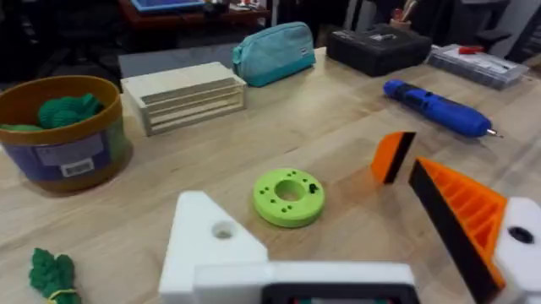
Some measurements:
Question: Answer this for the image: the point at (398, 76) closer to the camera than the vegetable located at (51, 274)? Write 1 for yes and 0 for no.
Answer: 0

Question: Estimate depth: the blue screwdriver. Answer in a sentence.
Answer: The blue screwdriver appears at a camera distance of 0.558m.

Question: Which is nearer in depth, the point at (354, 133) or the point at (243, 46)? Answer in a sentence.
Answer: Of the point at (354, 133) and the point at (243, 46), the shallower in depth is the point at (354, 133).

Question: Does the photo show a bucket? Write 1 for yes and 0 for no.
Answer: 1

